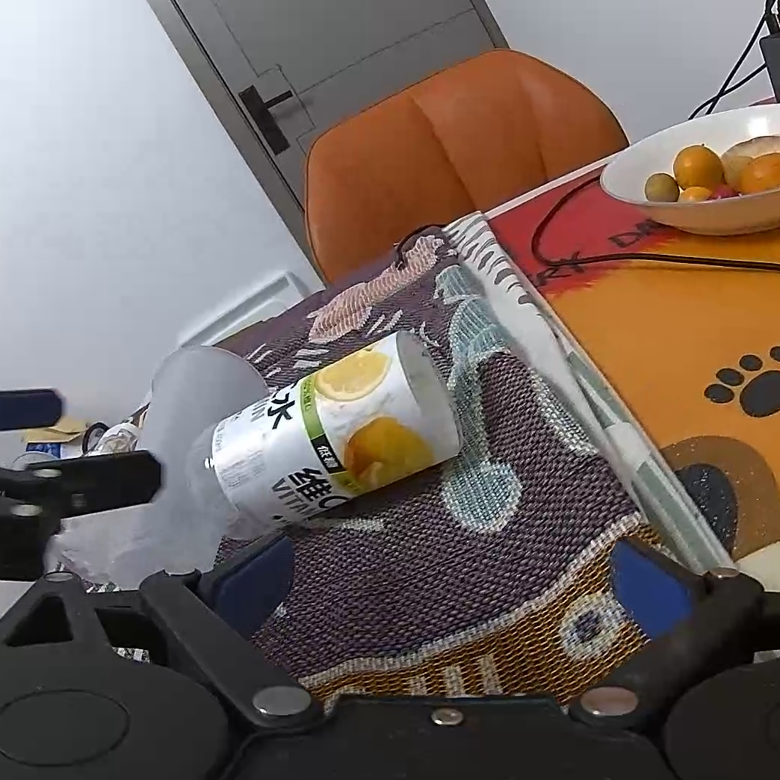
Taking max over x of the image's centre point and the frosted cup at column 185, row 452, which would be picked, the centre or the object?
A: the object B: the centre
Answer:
B
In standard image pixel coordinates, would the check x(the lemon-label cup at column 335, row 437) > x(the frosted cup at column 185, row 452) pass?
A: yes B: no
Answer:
A
